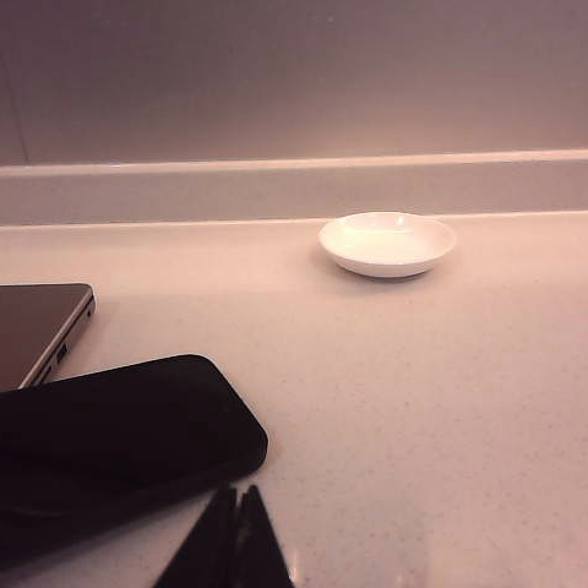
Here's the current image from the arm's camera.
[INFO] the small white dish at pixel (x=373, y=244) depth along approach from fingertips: 338 millimetres
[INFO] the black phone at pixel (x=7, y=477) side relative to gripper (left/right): left
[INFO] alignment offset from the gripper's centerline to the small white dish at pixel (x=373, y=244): 65 millimetres right, 118 millimetres down
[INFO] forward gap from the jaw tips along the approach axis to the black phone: 84 millimetres
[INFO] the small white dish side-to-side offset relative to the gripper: 65 millimetres right
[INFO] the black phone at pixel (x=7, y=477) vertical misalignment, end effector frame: 94 millimetres down
